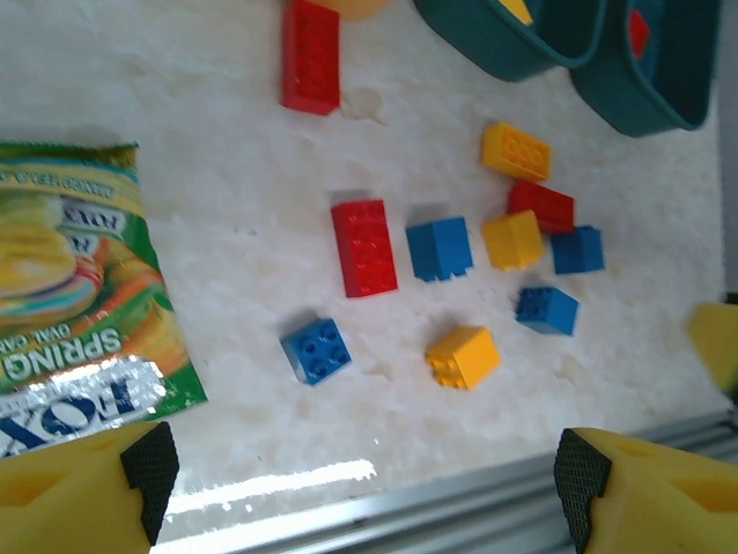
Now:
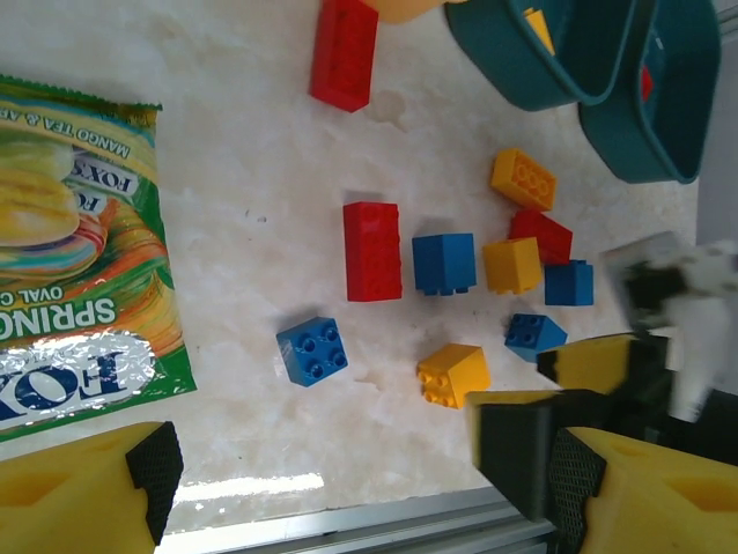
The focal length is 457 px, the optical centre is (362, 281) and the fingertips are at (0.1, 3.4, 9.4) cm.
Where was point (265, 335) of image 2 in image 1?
[269, 342]
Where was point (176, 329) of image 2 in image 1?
[180, 348]
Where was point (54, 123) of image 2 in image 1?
[41, 176]
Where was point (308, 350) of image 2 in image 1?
[309, 352]
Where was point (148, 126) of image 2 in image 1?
[129, 164]
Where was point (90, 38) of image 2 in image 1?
[66, 90]
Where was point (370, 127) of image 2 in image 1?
[348, 126]
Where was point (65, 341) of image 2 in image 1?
[78, 372]
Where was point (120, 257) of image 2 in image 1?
[118, 290]
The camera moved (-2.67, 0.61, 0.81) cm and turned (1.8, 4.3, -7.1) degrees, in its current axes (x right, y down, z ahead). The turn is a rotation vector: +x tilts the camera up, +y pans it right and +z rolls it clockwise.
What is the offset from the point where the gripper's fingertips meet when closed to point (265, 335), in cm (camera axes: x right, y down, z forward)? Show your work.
In image 1: (269, 342)
Lens distortion: small
Without the rotation = (269, 342) rotated by (-1.8, -4.3, 7.1) degrees = (224, 344)
Disparity in x = 224 − 265 = -41 px
Pixels from centre = 224 − 362 = -138 px
Depth = (focal length × move right − pixels from centre × move ahead) / disparity = (457 × (-2.67) − (-138) × 0.81) / (-41) = (-1220.19 − (-111.78)) / (-41) = -1108.41 / (-41) = 27.0 cm
Right of the camera = (x − centre x) × depth / focal length = (265 − 362) × 27.0 / 457 = -5.7 cm
Down from the camera = (y − centre y) × depth / focal length = (335 − 281) × 27.0 / 457 = 3.2 cm
Offset = (right, down, depth) − fingertips = (-5.7, 3.2, 27.0) − (0.1, 3.4, 9.4) = (-5.8, -0.2, 17.6) cm
Would the fingertips close on that exact spot? no
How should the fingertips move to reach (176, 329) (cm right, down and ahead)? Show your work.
In image 1: (180, 348)
Lens distortion: small
Without the rotation = (180, 348) rotated by (-1.8, -4.3, 7.1) degrees = (130, 339)
Disparity in x = 130 − 176 = -46 px
Pixels from centre = 130 − 362 = -232 px
Depth = (focal length × move right − pixels from centre × move ahead) / disparity = (457 × (-2.67) − (-232) × 0.81) / (-46) = (-1220.19 − (-187.92)) / (-46) = -1032.27 / (-46) = 22.4 cm
Right of the camera = (x − centre x) × depth / focal length = (176 − 362) × 22.4 / 457 = -9.1 cm
Down from the camera = (y − centre y) × depth / focal length = (329 − 281) × 22.4 / 457 = 2.4 cm
Offset = (right, down, depth) − fingertips = (-9.1, 2.4, 22.4) − (0.1, 3.4, 9.4) = (-9.2, -1.0, 13.0) cm
Would the fingertips close on that exact spot? no
